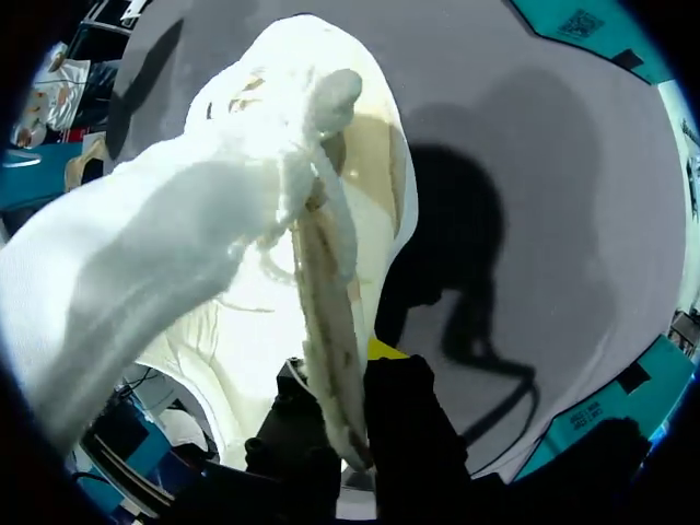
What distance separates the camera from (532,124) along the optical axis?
105 mm

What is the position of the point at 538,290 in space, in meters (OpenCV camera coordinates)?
(0.134, 0.029, 0.128)

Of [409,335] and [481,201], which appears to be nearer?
[481,201]

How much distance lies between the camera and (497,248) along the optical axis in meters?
0.130

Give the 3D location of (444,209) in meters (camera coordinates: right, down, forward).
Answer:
(0.055, -0.026, 0.133)

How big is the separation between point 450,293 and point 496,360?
7.8 cm

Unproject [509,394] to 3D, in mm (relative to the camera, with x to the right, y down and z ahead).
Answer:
(144, 134, 150)

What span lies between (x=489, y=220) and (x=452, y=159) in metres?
0.045

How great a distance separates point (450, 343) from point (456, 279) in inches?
2.01

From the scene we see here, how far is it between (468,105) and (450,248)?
0.095m

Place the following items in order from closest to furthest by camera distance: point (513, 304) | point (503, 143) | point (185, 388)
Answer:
point (503, 143)
point (513, 304)
point (185, 388)

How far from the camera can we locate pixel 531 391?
144mm

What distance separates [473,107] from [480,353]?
0.176m

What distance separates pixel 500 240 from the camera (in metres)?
0.129

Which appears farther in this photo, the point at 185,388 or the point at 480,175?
the point at 185,388

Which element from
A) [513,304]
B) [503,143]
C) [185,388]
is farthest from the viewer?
[185,388]

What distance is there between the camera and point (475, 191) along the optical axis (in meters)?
0.126

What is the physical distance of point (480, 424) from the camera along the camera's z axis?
16.3 centimetres

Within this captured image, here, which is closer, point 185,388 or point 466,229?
point 466,229

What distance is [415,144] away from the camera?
0.128 meters

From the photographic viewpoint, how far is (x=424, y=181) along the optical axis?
132 millimetres

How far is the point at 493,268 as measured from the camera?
13.3cm

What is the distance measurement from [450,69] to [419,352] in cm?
20.3
